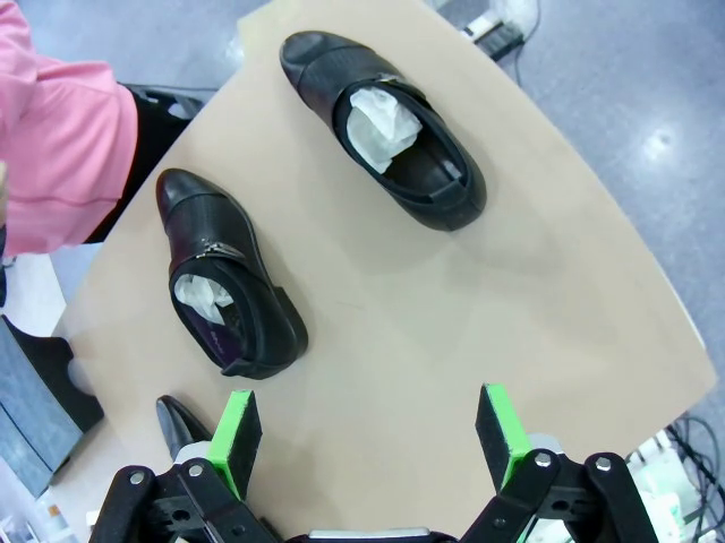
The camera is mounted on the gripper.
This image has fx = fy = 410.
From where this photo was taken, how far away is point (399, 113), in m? Its depth is about 0.302 meters.
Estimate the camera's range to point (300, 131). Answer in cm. Roughly 41.1 centimeters.
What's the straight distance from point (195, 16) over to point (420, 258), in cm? It comes to 192.3 centimeters.
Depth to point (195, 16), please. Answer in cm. It's roughly 156.8 centimeters from the lens.
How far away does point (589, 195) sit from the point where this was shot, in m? Approximately 0.321 meters.
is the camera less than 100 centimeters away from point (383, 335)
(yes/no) Yes
